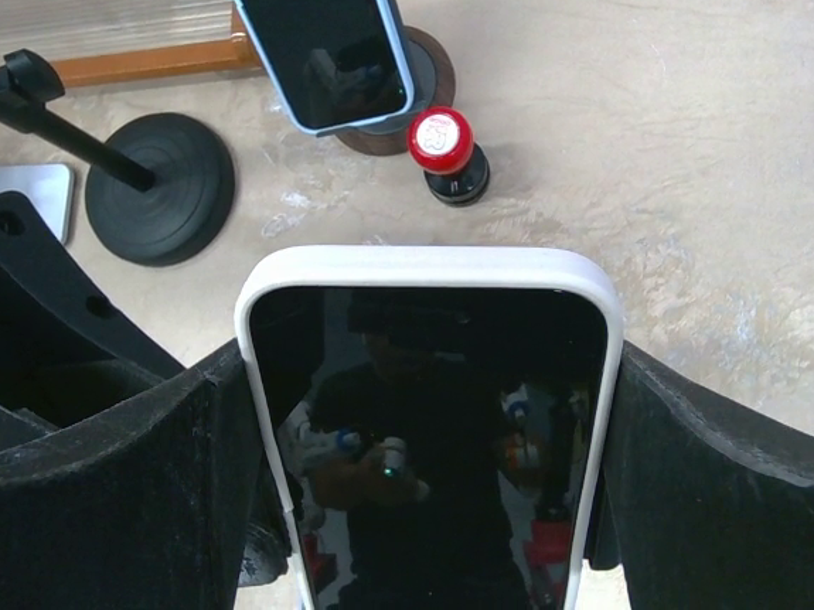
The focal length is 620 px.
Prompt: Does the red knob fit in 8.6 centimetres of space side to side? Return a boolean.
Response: True

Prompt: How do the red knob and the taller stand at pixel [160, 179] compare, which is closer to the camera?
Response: The red knob.

